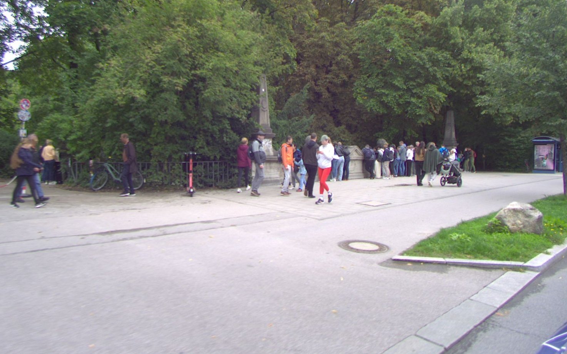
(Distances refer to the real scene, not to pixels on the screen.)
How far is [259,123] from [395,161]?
9.86 m

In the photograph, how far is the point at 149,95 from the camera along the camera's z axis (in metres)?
11.6

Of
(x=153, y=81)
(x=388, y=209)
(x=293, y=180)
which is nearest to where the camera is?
(x=388, y=209)

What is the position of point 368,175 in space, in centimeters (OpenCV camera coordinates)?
(418, -10, 1964)

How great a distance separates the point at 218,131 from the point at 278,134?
2755 mm

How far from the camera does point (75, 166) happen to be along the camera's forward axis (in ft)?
50.4

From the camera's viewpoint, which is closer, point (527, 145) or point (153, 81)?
point (153, 81)

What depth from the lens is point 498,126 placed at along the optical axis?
32.9m

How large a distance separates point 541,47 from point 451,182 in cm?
646

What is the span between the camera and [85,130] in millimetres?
12331

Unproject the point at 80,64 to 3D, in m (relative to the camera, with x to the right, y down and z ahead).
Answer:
(-8.05, -4.30, 14.31)

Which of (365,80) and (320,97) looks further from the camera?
(320,97)

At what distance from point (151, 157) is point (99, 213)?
16.7 ft

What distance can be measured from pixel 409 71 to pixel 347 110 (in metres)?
5.46

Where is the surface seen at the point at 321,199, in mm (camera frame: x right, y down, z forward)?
(949, 540, 9982)

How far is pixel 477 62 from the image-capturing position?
2485 cm

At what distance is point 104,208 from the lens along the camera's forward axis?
801cm

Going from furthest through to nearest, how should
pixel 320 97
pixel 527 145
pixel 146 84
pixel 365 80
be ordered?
pixel 527 145, pixel 320 97, pixel 365 80, pixel 146 84

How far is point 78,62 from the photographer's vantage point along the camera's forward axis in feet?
46.5

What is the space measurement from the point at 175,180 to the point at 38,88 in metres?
23.4

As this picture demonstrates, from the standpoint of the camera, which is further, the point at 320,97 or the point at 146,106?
the point at 320,97

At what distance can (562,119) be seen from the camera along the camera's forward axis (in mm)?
11243

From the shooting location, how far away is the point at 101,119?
12.6m
